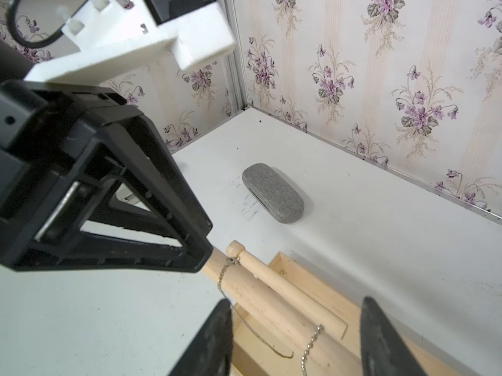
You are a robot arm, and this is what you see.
- What's the grasp width for the grey case? Use a full sentence.
- The physical width of the grey case comes out to 0.062 m.
- What's the distance from my viewpoint to the grey case? Use a full sentence.
- The grey case has a depth from the camera of 0.535 m.
